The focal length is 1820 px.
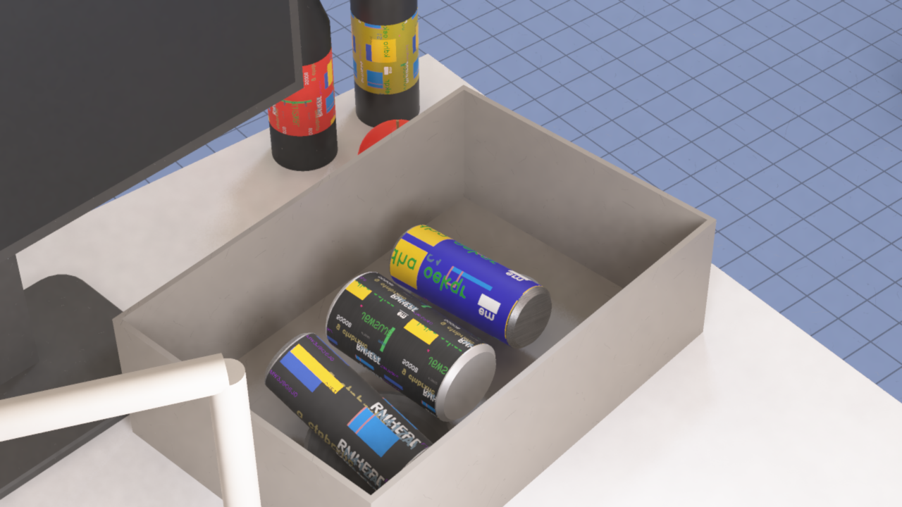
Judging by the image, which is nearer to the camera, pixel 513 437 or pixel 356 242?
pixel 513 437

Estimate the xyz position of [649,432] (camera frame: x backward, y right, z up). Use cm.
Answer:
(-139.2, 15.2, -13.7)

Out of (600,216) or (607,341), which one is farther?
(600,216)

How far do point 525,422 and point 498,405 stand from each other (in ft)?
0.16

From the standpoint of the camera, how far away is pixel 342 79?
274.7 centimetres

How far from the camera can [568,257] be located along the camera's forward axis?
153.7 centimetres

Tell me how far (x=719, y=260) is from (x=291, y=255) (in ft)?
3.64

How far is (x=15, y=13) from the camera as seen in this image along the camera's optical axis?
4.068 feet

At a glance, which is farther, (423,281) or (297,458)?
(423,281)

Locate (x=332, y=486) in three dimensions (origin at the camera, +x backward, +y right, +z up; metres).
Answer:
(-1.210, -0.079, -0.155)

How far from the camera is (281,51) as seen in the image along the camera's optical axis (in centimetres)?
145.9

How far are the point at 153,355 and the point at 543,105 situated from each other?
1.47m

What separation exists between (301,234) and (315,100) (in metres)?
0.19

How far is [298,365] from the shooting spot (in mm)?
1325

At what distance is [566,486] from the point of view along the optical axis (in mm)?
1352

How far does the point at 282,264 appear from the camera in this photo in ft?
4.71

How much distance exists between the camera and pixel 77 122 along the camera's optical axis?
133.1cm
